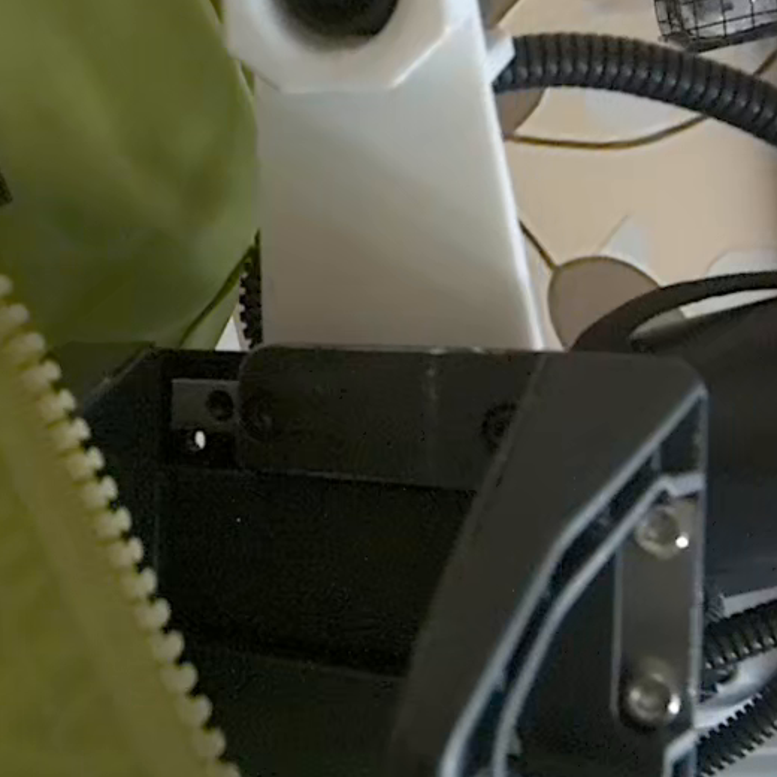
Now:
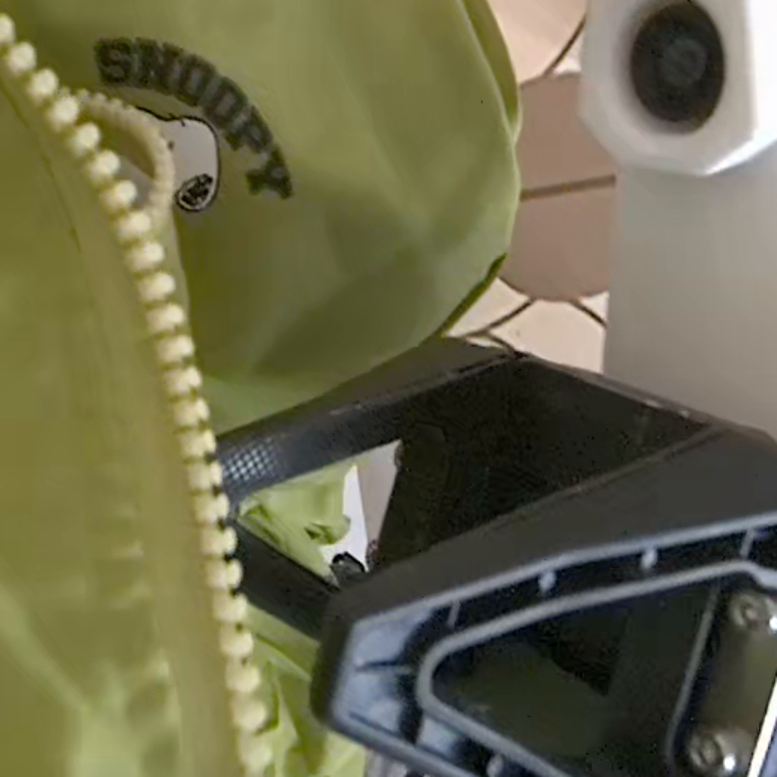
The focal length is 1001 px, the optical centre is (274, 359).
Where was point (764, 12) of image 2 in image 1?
moved
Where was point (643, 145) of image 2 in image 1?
moved
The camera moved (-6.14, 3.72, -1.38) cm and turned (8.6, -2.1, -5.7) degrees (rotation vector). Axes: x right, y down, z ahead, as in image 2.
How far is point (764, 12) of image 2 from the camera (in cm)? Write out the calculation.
Match in image 1: it moved, so can't triangulate
Depth by eye ≈ 17.7 cm
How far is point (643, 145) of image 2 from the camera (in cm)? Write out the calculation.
Match in image 1: it moved, so can't triangulate
Depth by eye ≈ 19.7 cm
